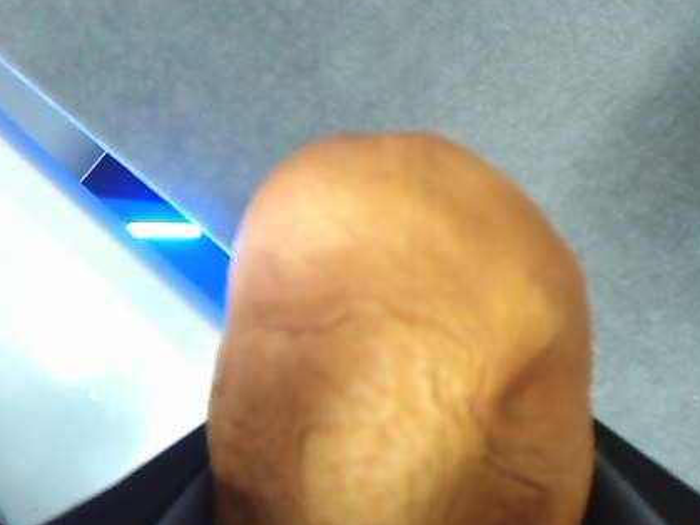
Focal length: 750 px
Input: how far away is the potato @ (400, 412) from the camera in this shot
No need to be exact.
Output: Its depth is about 8 cm.
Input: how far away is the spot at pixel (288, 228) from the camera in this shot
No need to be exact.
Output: Its depth is about 9 cm.
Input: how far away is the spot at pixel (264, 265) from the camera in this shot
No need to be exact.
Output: Its depth is about 9 cm.
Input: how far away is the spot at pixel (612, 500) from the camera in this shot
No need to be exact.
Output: Its depth is about 10 cm.
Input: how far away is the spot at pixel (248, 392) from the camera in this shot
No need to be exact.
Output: Its depth is about 9 cm.
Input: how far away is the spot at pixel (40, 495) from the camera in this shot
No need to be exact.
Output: Its depth is about 33 cm.
